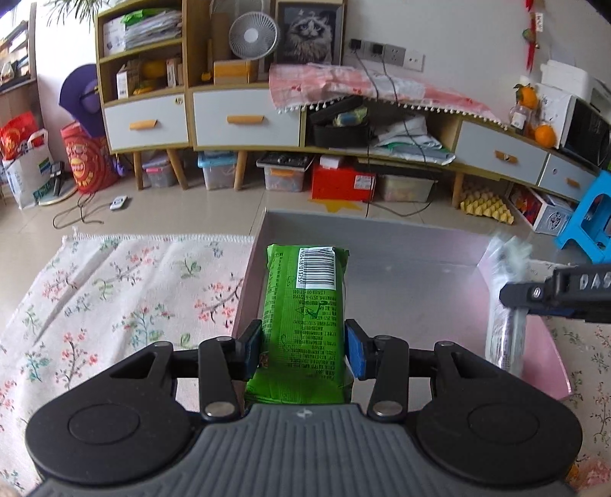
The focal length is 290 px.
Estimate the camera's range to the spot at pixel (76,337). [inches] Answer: 7.1in or so.
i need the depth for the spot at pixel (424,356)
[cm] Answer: About 9.1cm from the camera.
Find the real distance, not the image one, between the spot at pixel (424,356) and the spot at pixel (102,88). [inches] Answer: Around 45.9in, point to point.
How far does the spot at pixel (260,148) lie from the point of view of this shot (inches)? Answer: 34.4in from the camera.
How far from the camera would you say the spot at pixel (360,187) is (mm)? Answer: It's 950mm away.
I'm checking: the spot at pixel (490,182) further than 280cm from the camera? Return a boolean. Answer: False
